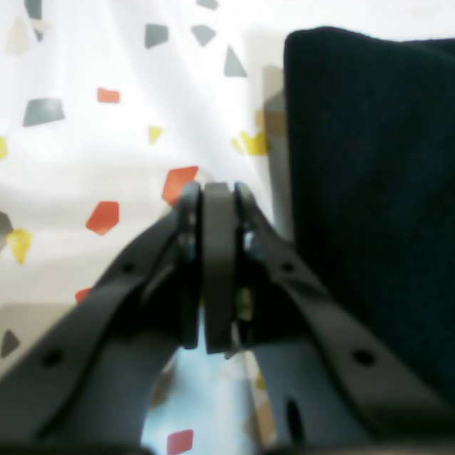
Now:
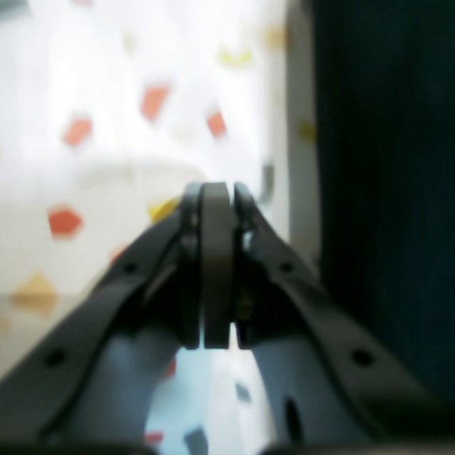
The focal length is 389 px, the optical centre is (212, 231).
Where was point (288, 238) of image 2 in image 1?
hidden
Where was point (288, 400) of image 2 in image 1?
on the gripper
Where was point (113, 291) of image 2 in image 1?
on the gripper
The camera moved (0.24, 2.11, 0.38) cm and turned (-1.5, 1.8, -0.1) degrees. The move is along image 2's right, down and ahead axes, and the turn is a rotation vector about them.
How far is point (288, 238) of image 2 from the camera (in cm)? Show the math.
Same point in image 1: hidden, so can't triangulate
Depth by eye: about 12.2 cm
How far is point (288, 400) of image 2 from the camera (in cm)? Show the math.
Same point in image 1: it moves with the camera, so can't triangulate
Depth by eye: about 8.2 cm
